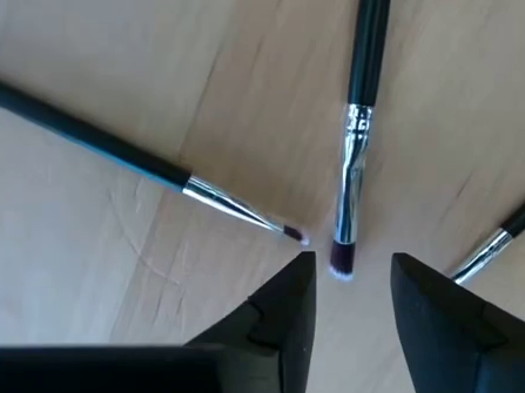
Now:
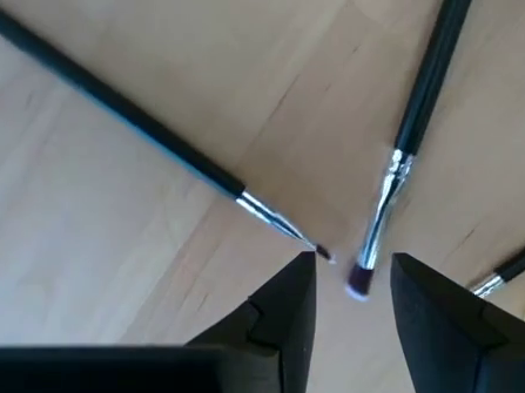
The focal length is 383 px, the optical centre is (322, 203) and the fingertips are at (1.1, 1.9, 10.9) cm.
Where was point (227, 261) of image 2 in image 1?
[193, 257]
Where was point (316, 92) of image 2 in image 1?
[246, 57]
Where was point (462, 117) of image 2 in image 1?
[422, 55]
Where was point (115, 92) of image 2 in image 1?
[29, 96]
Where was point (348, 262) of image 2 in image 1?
[326, 242]
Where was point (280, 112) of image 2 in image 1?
[211, 88]
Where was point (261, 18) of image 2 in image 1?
out of view
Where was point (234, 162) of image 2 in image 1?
[175, 151]
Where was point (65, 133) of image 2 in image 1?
out of view
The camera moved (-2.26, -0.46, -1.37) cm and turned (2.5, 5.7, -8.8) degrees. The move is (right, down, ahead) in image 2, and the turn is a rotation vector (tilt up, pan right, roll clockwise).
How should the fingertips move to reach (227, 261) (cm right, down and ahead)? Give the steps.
In image 1: (193, 257)
Lens distortion: small
With the camera's turn undone = (193, 257) rotated by (-2.5, -5.7, 8.8) degrees = (140, 252)
Disparity in x = 140 - 227 = -87 px
Pixels from centre = 140 - 322 = -182 px
Depth = (focal length * move right - pixels from centre * move ahead) / disparity = (383 * (-2.26) - (-182) * (-1.37)) / (-87) = (-865.58 - 249.34) / (-87) = -1114.92 / (-87) = 12.8 cm
Right of the camera = (x - centre x) * depth / focal length = (227 - 322) * 12.8 / 383 = -3.2 cm
Down from the camera = (y - centre y) * depth / focal length = (261 - 203) * 12.8 / 383 = 1.9 cm
Offset = (right, down, depth) - fingertips = (-3.2, 1.9, 12.8) - (1.1, 1.9, 10.9) = (-4.3, 0.0, 1.9) cm
Would the fingertips close on that exact spot? no
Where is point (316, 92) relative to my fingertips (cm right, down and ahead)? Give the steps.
In image 1: (246, 57)
Lens distortion: small
With the camera's turn undone = (246, 57) rotated by (-2.5, -5.7, 8.8) degrees = (230, 60)
Disparity in x = 230 - 316 = -86 px
Pixels from centre = 230 - 322 = -92 px
Depth = (focal length * move right - pixels from centre * move ahead) / disparity = (383 * (-2.26) - (-92) * (-1.37)) / (-86) = (-865.58 - 126.04) / (-86) = -991.62 / (-86) = 11.5 cm
Right of the camera = (x - centre x) * depth / focal length = (316 - 322) * 11.5 / 383 = -0.2 cm
Down from the camera = (y - centre y) * depth / focal length = (92 - 203) * 11.5 / 383 = -3.3 cm
Offset = (right, down, depth) - fingertips = (-0.2, -3.3, 11.5) - (1.1, 1.9, 10.9) = (-1.3, -5.2, 0.6) cm
Would the fingertips close on that exact spot? no
